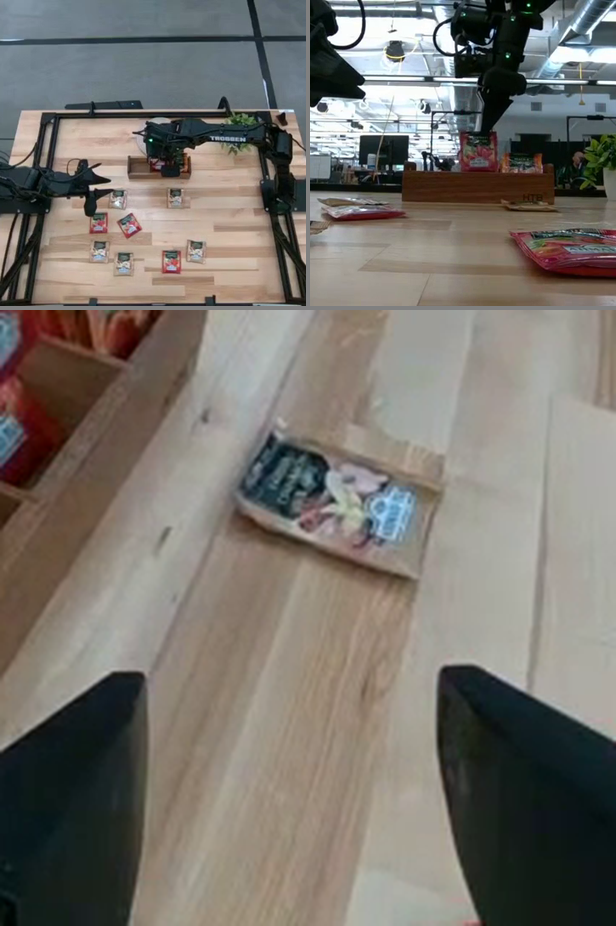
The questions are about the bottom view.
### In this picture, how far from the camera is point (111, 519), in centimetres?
34.2 centimeters

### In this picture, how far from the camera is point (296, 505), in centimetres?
36.6 centimeters

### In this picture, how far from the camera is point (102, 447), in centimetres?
31.0 centimeters

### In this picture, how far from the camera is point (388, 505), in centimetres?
37.7 centimeters

